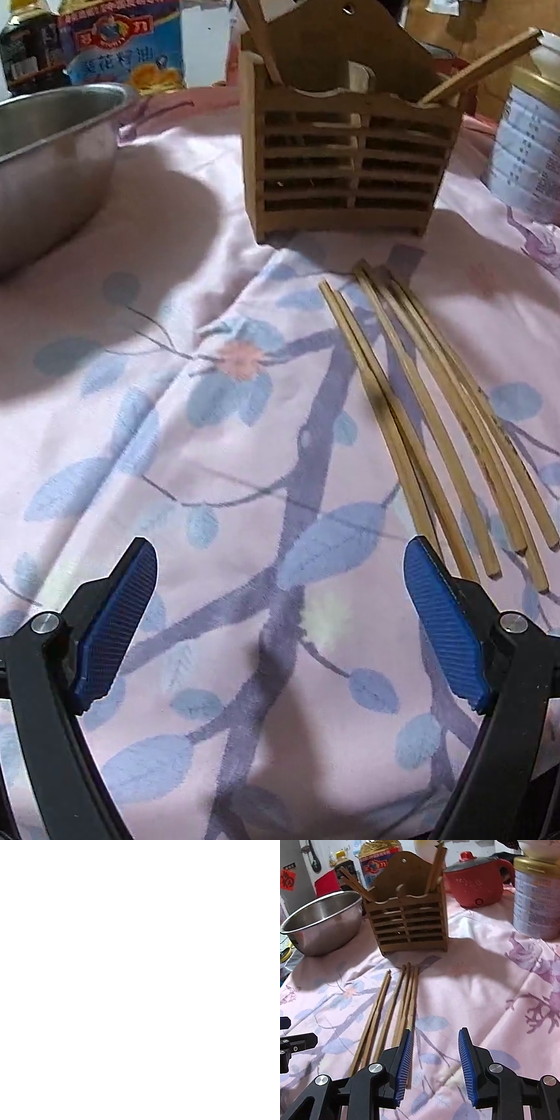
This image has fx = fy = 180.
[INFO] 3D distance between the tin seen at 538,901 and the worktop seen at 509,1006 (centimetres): 23.4
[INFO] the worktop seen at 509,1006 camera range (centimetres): 22.9
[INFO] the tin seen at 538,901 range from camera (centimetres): 28.0
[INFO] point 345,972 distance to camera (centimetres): 36.4
